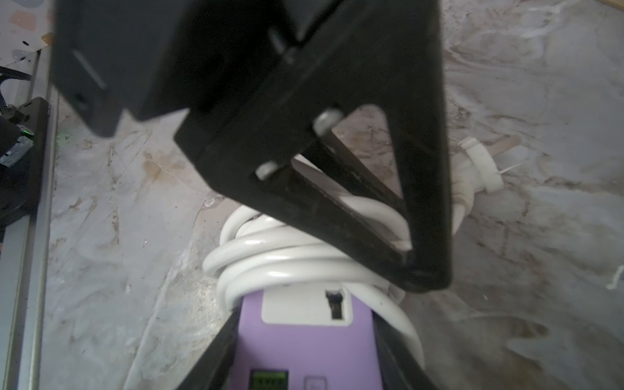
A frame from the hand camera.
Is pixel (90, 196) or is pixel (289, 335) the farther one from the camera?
pixel (90, 196)
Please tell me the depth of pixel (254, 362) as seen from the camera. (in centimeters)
7.7 cm
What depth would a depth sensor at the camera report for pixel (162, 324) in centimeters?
14.3 cm
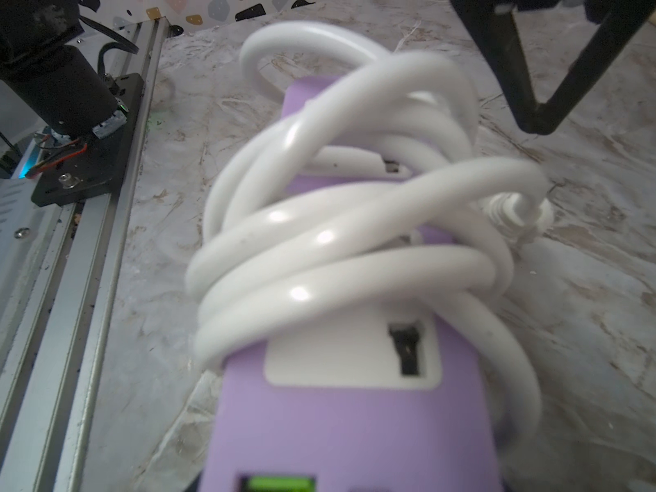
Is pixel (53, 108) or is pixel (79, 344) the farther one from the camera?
pixel (53, 108)
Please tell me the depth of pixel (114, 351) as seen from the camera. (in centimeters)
17.9 cm
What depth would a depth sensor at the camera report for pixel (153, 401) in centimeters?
15.9 cm
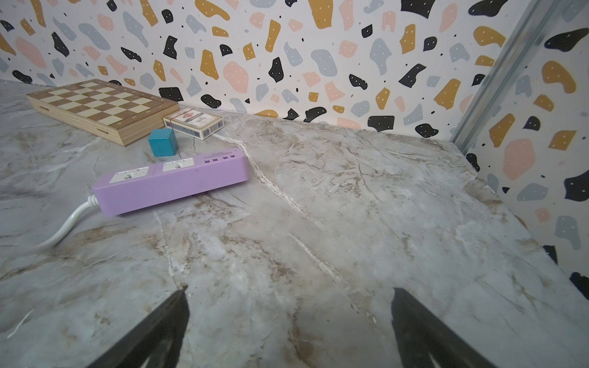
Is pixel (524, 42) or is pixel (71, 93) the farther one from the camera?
pixel (71, 93)
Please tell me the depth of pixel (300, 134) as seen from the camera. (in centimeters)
39.8 cm
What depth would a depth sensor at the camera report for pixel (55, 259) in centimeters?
19.2 cm
